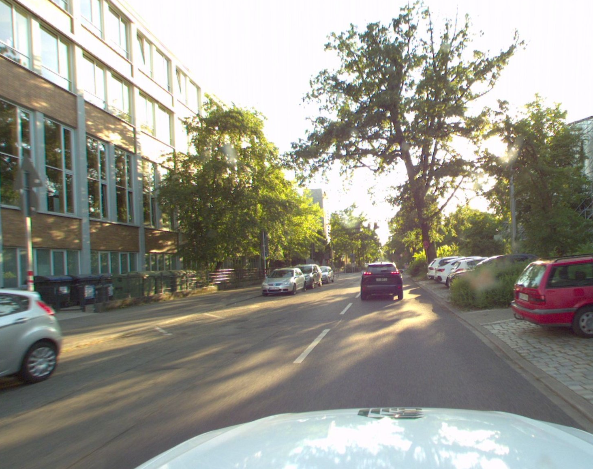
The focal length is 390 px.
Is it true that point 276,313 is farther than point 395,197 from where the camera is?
No

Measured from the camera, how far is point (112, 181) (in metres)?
25.5

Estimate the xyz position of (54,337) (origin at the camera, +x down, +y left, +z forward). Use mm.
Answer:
(1596, 3590, 6977)

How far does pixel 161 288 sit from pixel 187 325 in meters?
9.88

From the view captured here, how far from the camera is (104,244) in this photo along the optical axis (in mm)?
24252

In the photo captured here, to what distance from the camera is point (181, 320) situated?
44.8 feet

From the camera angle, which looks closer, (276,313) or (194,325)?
(194,325)

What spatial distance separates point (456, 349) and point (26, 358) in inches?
253

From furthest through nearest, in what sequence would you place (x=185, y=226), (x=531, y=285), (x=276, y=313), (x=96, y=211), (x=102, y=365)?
(x=185, y=226) > (x=96, y=211) > (x=276, y=313) > (x=102, y=365) > (x=531, y=285)

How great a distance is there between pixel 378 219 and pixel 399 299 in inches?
623

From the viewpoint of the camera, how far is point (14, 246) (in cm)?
1934

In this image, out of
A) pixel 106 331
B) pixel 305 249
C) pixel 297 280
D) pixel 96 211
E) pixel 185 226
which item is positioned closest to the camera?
pixel 106 331

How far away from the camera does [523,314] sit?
687cm

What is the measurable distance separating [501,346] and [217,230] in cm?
2209

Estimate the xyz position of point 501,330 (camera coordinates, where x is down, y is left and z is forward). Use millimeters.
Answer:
(2026, -4398, 7632)

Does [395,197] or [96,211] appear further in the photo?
[395,197]

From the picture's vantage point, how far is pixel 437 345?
6.56 metres

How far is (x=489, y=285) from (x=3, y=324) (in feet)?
36.8

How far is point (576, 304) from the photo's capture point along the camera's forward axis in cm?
618

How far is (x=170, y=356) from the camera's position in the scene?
300 inches

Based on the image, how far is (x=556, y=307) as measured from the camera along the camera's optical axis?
6241 millimetres

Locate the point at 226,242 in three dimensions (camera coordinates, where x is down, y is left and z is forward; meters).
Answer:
(0.52, 4.07, 26.49)

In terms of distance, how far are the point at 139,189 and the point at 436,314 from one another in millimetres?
22136
